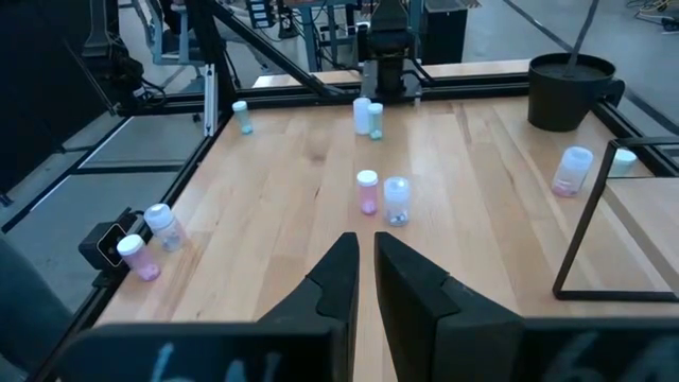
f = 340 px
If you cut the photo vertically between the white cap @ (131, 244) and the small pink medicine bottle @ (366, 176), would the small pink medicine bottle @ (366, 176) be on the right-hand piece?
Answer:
Yes.
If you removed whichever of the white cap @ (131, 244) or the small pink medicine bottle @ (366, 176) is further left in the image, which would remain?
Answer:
The small pink medicine bottle.
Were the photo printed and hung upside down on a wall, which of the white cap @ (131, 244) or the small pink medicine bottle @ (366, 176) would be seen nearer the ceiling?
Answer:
The white cap.
